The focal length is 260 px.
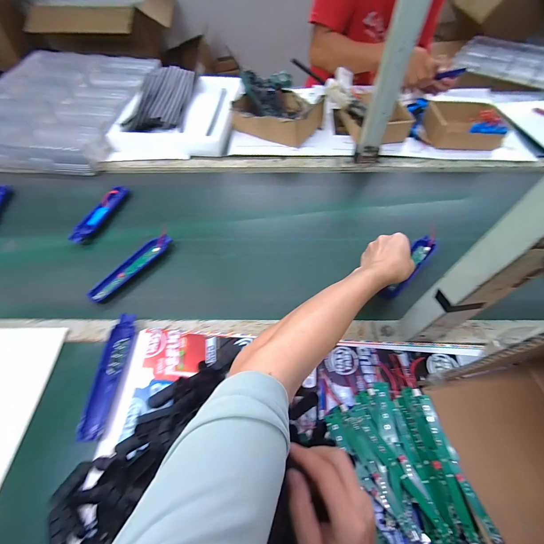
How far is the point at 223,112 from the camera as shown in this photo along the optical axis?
70.7 centimetres

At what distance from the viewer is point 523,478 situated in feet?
1.203

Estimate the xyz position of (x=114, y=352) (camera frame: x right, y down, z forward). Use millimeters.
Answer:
(-241, 123, 404)

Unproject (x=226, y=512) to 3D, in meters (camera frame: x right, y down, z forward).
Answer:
(-0.024, 0.129, 0.141)

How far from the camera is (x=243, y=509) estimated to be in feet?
0.488

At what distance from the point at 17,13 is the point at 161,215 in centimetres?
210.0

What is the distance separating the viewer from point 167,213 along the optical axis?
0.575 m

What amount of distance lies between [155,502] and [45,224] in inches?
26.08

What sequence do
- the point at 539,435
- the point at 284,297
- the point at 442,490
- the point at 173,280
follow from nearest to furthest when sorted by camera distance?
the point at 442,490
the point at 539,435
the point at 173,280
the point at 284,297

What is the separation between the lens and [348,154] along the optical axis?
0.680 meters

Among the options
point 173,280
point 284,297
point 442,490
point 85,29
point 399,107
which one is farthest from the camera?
point 85,29

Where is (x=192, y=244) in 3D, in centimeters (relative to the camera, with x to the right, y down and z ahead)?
(-16.3, -5.7, 54.4)

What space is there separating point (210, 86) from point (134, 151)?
0.337m

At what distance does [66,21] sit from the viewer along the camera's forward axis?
4.928 ft

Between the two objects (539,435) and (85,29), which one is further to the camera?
(85,29)

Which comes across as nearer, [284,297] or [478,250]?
[478,250]

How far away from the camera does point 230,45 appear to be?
1.743m

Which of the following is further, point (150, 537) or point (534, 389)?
point (534, 389)

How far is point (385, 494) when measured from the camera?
0.991 ft

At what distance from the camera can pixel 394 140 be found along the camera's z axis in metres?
0.696

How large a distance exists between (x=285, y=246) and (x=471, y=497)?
46.3 centimetres

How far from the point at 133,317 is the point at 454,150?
869 mm

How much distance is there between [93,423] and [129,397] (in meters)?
0.049
